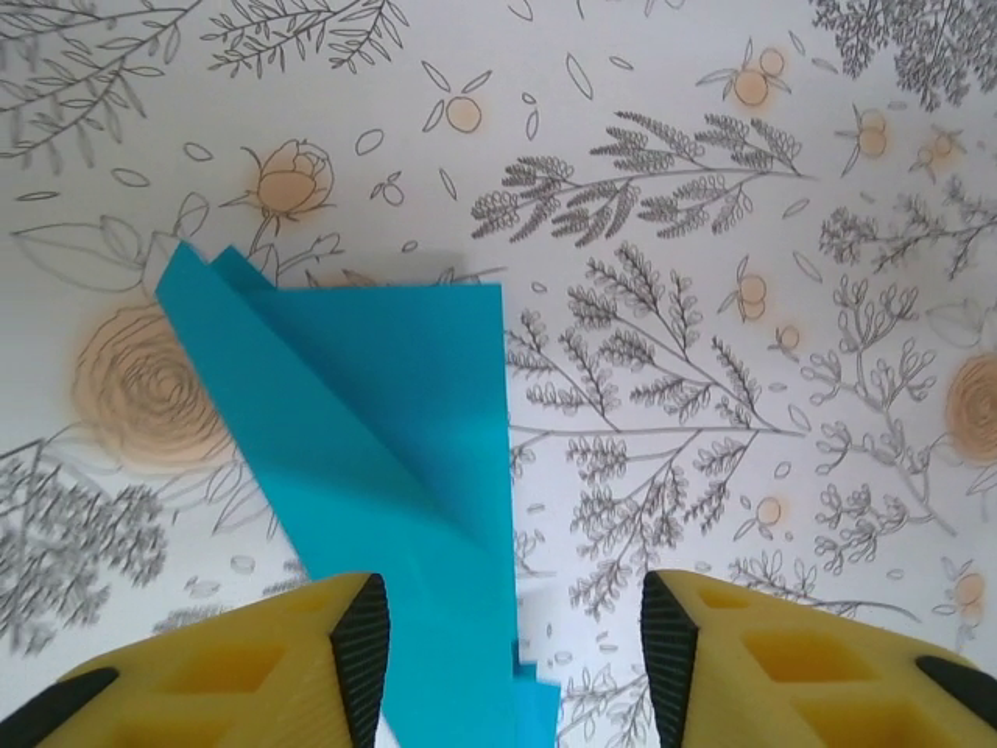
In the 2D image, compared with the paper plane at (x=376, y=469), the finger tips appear lower.
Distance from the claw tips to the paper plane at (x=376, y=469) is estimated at 2.3 inches.
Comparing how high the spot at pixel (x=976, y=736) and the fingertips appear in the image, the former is lower.
